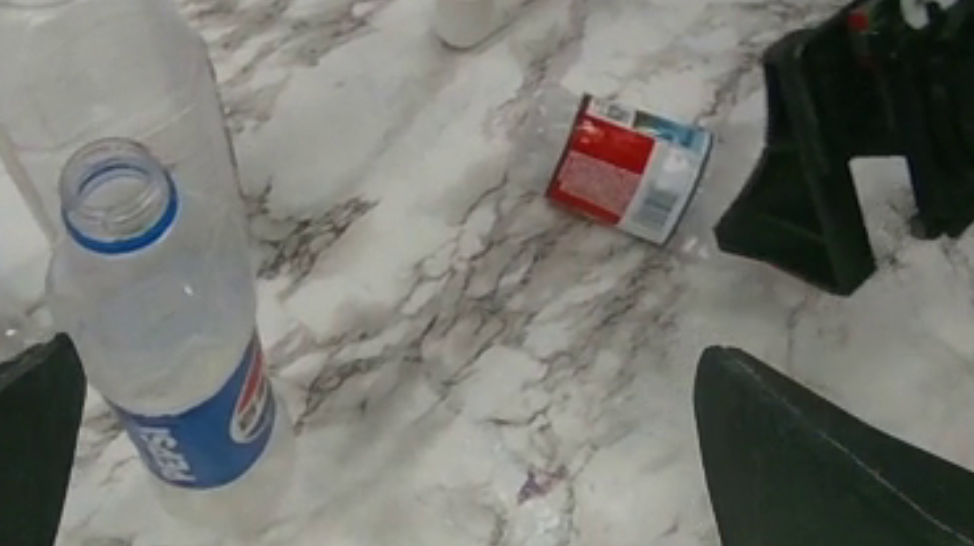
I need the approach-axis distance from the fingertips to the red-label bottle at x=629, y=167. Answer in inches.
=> roughly 10.3in
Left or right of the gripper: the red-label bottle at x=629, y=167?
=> right
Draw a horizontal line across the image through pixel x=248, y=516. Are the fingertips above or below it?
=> above
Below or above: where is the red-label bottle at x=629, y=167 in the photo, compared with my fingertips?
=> above
